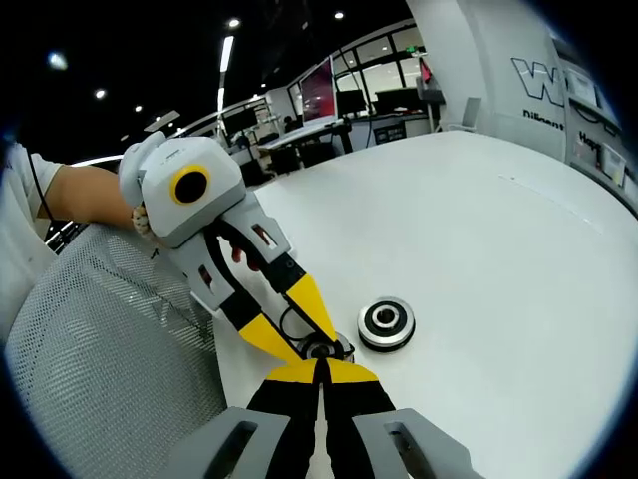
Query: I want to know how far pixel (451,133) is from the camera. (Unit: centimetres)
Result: 69.4 cm from the camera.
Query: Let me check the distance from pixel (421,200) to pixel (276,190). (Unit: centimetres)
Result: My estimate is 33.8 cm.
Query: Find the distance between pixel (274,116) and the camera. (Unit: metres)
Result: Somewhere near 2.858 m.
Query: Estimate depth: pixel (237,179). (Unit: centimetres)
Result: Approximately 13.0 cm.
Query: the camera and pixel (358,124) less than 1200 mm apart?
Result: no
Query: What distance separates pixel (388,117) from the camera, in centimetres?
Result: It's 155.5 cm away.
